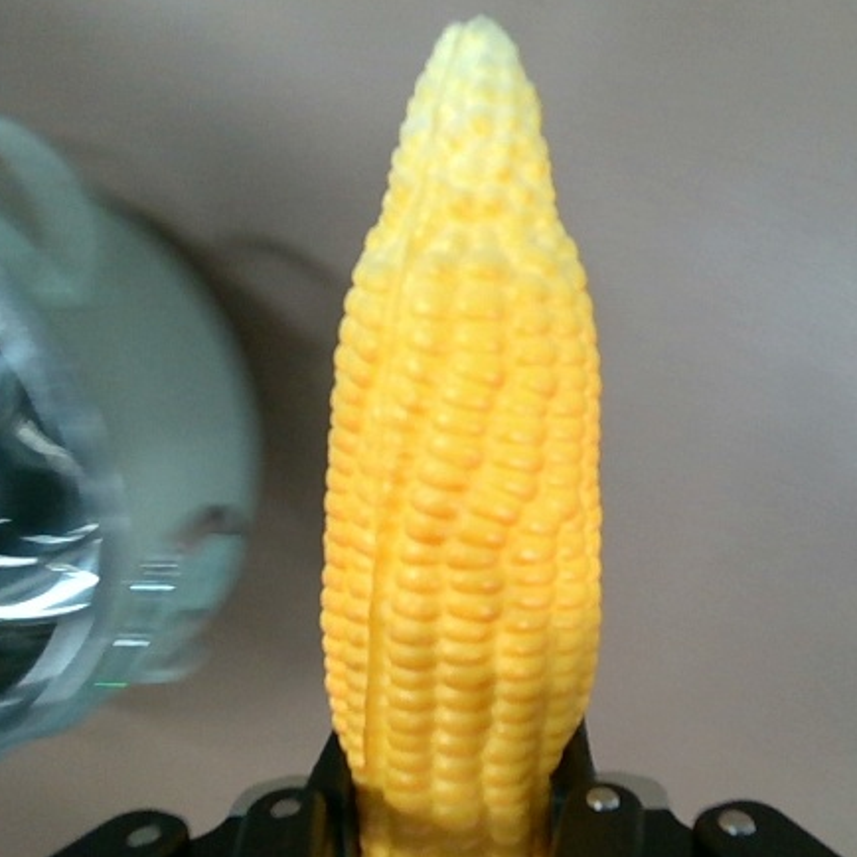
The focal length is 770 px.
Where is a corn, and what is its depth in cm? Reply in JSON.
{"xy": [463, 510], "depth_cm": 11.0}
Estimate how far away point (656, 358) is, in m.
0.363
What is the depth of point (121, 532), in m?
0.265
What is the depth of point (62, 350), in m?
0.250
